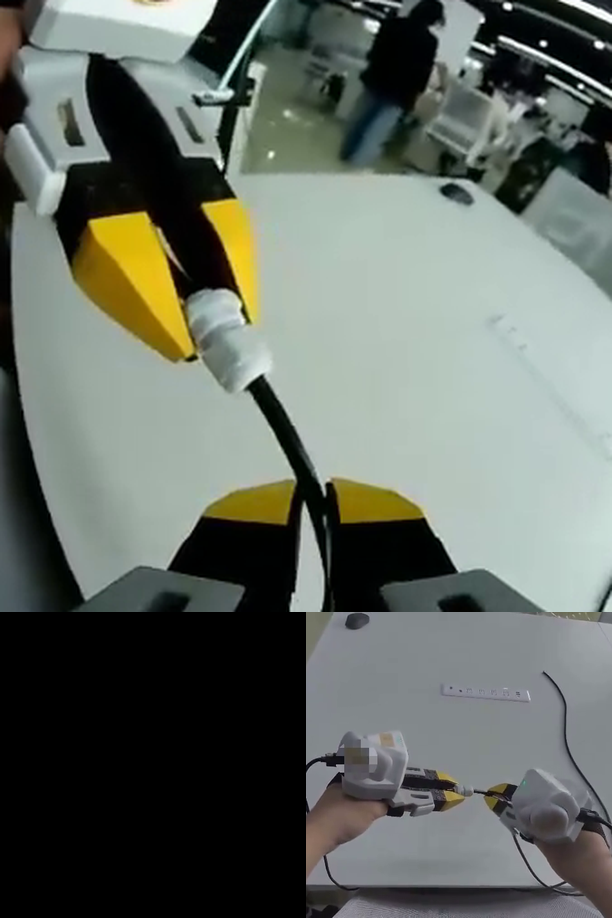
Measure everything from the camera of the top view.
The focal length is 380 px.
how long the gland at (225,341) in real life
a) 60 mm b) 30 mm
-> b
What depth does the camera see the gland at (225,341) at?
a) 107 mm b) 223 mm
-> a
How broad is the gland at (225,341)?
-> 18 mm
